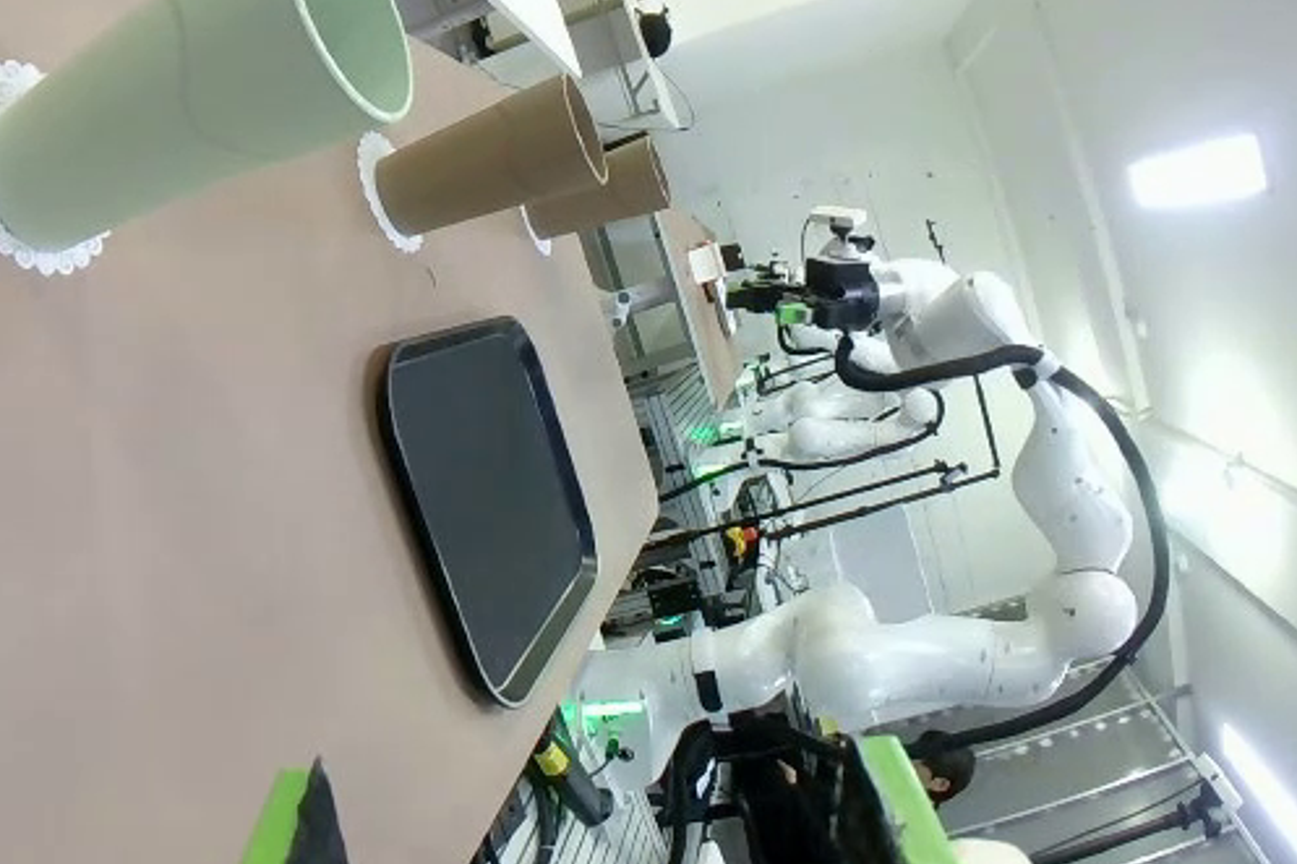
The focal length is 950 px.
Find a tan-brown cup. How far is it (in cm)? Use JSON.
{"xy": [528, 147], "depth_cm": 67.0}
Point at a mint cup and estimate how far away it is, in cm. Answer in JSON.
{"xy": [267, 56], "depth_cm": 25.9}
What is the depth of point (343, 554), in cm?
50.8
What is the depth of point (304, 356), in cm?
52.2
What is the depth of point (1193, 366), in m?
3.212
